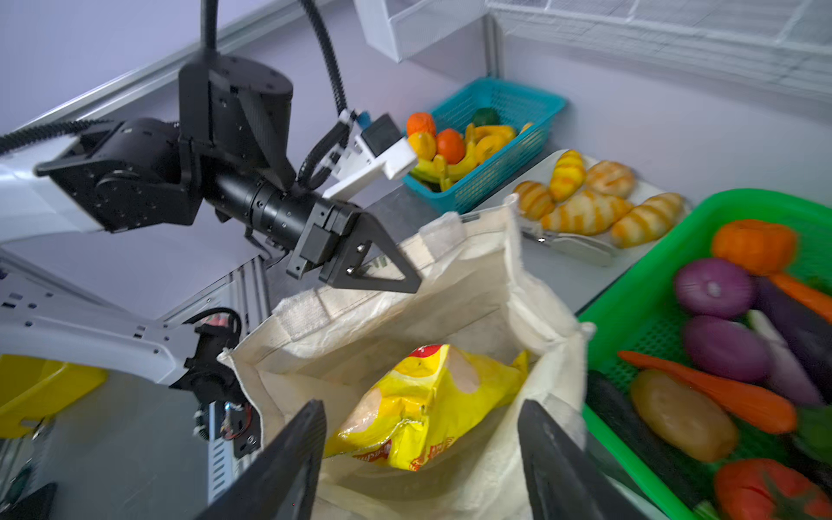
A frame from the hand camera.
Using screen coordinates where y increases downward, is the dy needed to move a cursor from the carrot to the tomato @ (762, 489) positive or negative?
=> Positive
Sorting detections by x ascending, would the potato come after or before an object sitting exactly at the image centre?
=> After
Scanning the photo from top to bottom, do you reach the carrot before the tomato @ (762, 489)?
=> Yes
